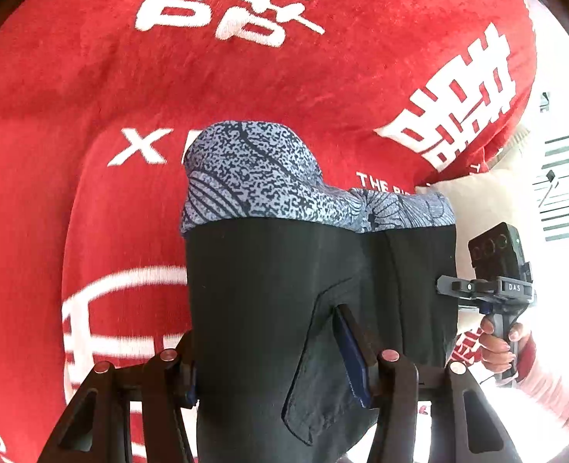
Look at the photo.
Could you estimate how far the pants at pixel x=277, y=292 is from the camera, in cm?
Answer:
9.2 cm
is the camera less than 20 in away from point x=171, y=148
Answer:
Yes
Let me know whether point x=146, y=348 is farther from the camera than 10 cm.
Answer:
Yes
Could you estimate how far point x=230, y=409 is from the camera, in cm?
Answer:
7.4 cm
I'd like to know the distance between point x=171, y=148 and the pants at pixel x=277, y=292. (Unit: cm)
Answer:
21.8 cm
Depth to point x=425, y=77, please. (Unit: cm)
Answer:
23.9 cm
